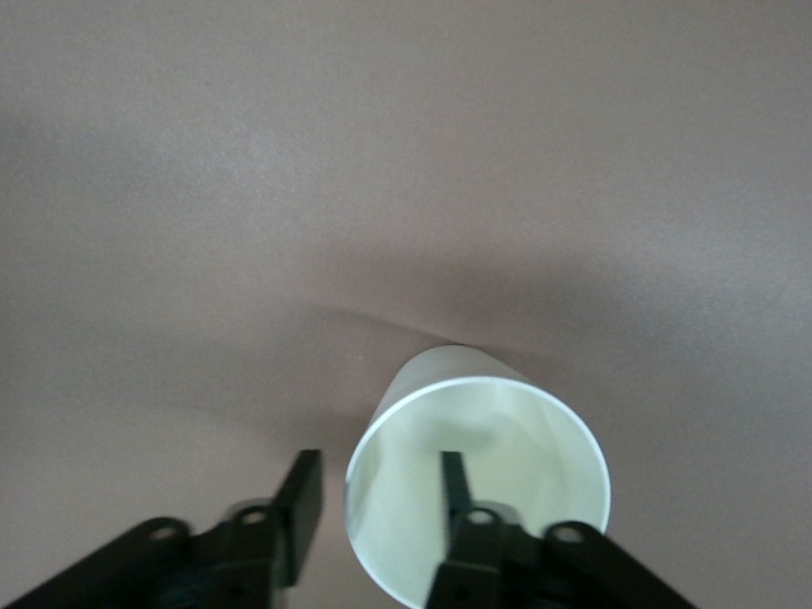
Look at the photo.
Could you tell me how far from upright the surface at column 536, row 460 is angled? Around 3°
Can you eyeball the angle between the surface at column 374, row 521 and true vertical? Around 4°
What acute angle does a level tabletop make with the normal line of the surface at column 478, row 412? Around 87°
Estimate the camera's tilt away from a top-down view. Around 9°
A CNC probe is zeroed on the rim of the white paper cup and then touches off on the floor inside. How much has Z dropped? Around 8.4cm
